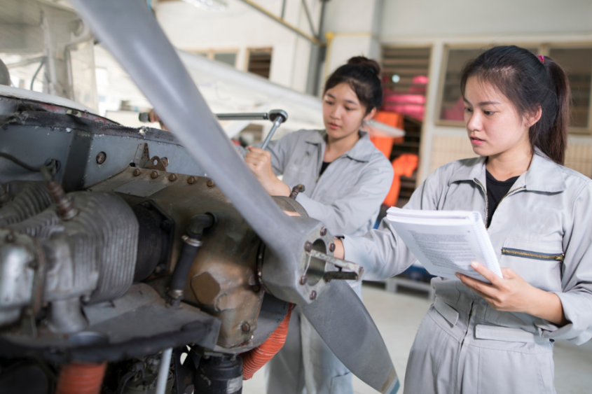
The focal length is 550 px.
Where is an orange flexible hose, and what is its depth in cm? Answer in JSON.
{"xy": [266, 348], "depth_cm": 107.1}
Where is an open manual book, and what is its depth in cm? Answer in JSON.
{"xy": [446, 241], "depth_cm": 110.7}
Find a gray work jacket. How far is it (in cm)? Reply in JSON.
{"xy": [520, 241], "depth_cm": 129.7}
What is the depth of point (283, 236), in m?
0.876
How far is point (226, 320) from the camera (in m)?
0.921
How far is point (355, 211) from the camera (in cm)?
174.1
